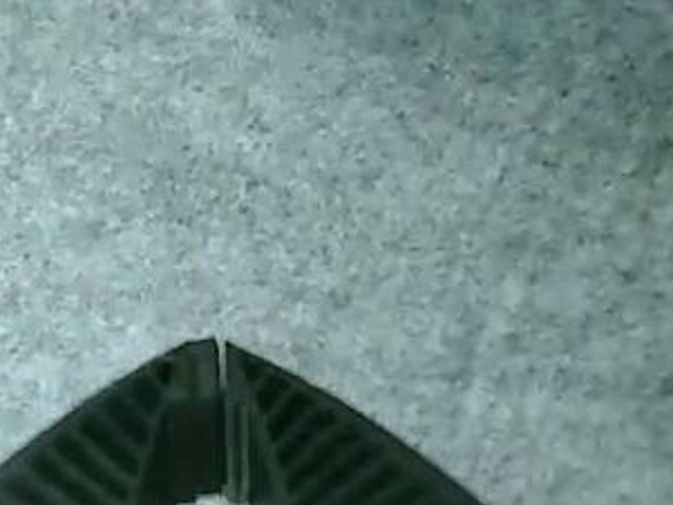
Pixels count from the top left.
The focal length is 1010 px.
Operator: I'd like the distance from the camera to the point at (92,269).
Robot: Estimated at 8 in.
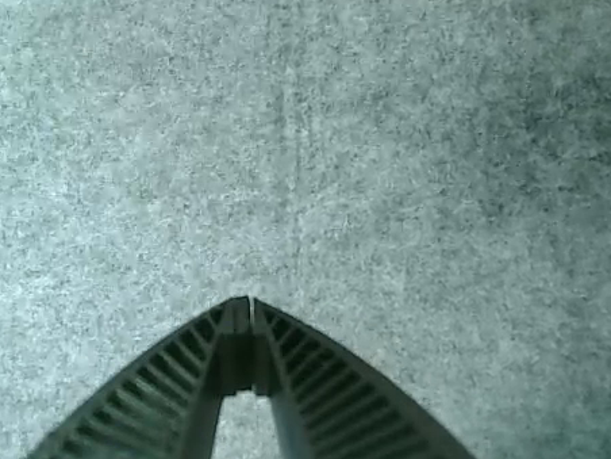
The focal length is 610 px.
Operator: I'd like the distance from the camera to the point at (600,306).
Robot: Estimated at 9 in.
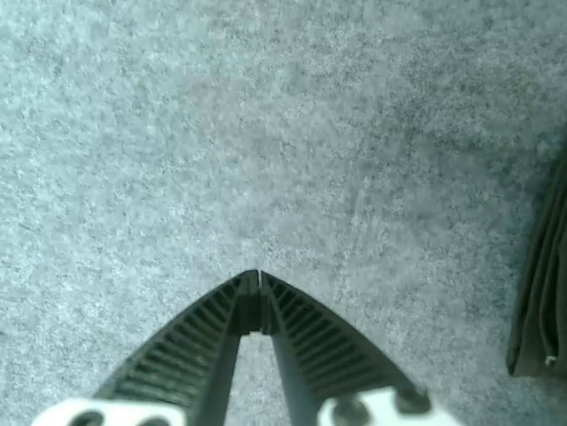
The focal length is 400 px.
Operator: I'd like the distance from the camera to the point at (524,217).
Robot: Estimated at 9 in.
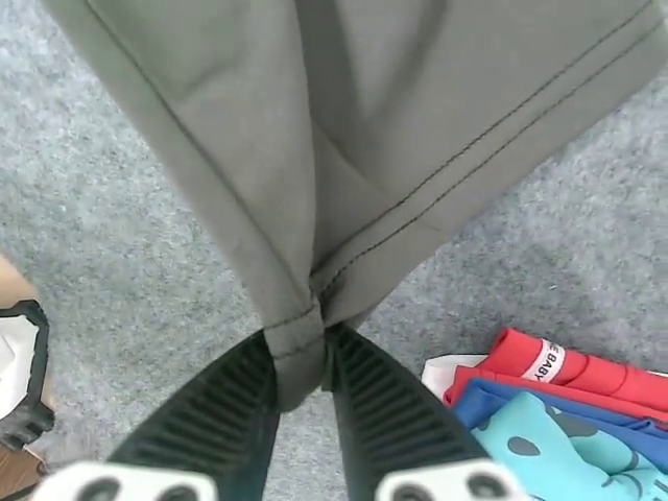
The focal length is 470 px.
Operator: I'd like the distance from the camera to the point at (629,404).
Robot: Estimated at 8 in.
